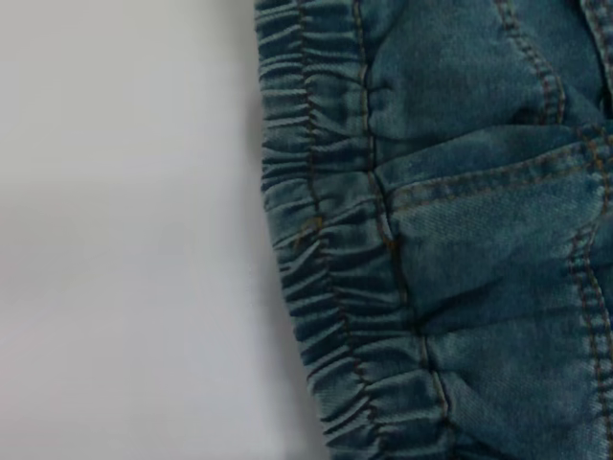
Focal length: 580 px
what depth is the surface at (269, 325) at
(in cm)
Approx. 23 centimeters.
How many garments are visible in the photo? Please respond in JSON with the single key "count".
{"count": 1}
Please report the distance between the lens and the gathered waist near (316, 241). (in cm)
Approx. 23 centimeters.
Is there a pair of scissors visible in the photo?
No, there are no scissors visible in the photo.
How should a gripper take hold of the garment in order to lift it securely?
Pinch the thick, gathered edge firmly.
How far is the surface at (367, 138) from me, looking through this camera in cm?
Approx. 24 centimeters.
